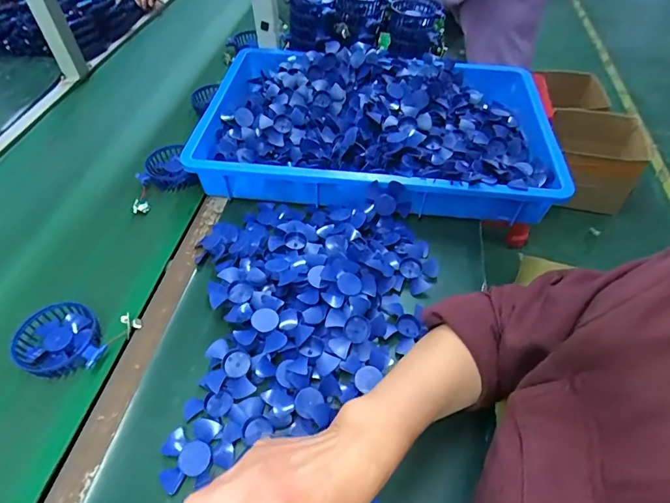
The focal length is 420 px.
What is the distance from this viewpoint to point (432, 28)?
0.855m

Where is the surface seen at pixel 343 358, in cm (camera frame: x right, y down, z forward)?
(0.9, 12.3, 47.7)

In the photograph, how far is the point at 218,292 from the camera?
517 millimetres

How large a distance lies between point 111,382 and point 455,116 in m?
0.665

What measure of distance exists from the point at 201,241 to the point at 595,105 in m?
1.723

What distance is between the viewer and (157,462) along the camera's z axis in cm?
42.2

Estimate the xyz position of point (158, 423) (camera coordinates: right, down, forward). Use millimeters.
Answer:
(-188, 183, 444)

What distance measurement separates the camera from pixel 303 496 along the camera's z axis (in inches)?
9.93

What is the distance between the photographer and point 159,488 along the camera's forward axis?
1.344 feet

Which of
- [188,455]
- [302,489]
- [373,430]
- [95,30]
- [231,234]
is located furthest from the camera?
[95,30]

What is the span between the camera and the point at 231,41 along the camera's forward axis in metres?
1.035

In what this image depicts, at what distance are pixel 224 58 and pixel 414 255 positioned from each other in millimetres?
746

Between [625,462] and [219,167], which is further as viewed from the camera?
[219,167]

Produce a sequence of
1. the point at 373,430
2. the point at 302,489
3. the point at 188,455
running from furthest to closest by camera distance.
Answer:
the point at 188,455
the point at 373,430
the point at 302,489

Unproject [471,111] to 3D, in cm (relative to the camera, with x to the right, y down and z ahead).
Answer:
(24.1, -24.8, 73.7)

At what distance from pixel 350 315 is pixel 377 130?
1.099ft

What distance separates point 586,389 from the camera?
0.261 m

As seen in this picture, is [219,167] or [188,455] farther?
[219,167]

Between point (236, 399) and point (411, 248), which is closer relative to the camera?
point (236, 399)

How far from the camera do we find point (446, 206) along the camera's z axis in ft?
2.046

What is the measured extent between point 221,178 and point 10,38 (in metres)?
0.808

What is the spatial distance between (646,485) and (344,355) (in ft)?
0.997

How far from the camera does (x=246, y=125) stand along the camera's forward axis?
69.5 centimetres
